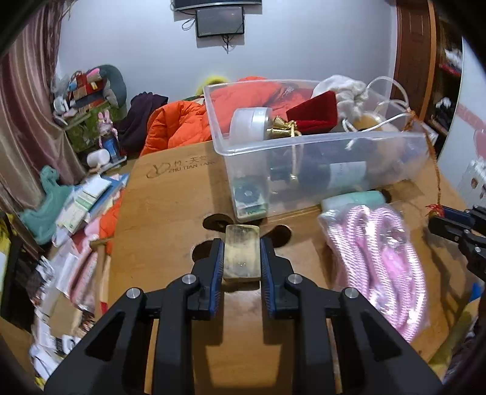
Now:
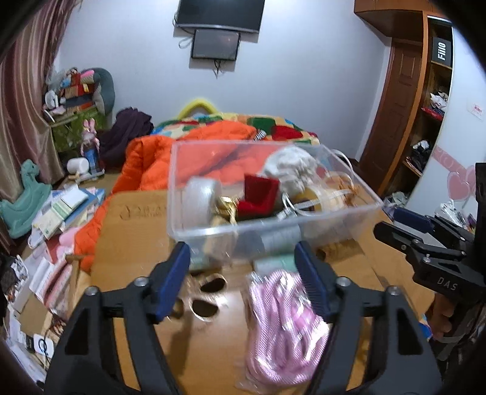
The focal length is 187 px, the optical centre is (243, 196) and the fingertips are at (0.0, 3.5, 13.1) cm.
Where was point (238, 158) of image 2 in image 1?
[276, 103]
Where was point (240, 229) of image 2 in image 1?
[307, 141]
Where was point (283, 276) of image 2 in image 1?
[364, 208]
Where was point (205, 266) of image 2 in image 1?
[262, 210]
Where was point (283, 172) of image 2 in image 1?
[337, 96]
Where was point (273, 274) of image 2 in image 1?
[352, 207]
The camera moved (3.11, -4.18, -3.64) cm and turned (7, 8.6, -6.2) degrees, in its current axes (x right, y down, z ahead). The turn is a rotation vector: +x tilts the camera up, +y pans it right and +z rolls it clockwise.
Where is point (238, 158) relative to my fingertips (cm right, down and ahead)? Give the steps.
Same point in image 1: (276, 103)
Lens distortion: too large to triangulate
Estimated depth ≈ 28.5 cm
Right of the camera = (x - centre x) * depth / focal length = (238 - 243) * 28.5 / 187 = -0.8 cm
Down from the camera = (y - centre y) * depth / focal length = (158 - 196) * 28.5 / 187 = -5.8 cm
Offset = (right, down, depth) - fingertips = (-0.8, -5.8, 28.5) - (0.0, 3.5, 13.1) = (-0.8, -9.3, 15.4) cm
Between the fingers? no
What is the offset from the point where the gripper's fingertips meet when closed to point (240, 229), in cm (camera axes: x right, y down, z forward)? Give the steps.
Same point in image 1: (307, 141)
Lens distortion: small
Without the rotation = (307, 141) rotated by (-7, -8.6, 6.2) degrees = (280, 172)
Shift in y = 172 - 229 = -57 px
Pixels from centre = 172 - 196 = -24 px
Depth = (focal length * move down - pixels from centre * move ahead) / shift = (187 * (-4.18) - (-24) * (-3.64)) / (-57) = (-781.66 - 87.36) / (-57) = -869.02 / (-57) = 15.2 cm
Right of the camera = (x - centre x) * depth / focal length = (240 - 243) * 15.2 / 187 = -0.2 cm
Down from the camera = (y - centre y) * depth / focal length = (229 - 196) * 15.2 / 187 = 2.7 cm
Offset = (right, down, depth) - fingertips = (-0.2, 2.7, 15.2) - (0.0, 3.5, 13.1) = (-0.2, -0.8, 2.1) cm
Between the fingers? no
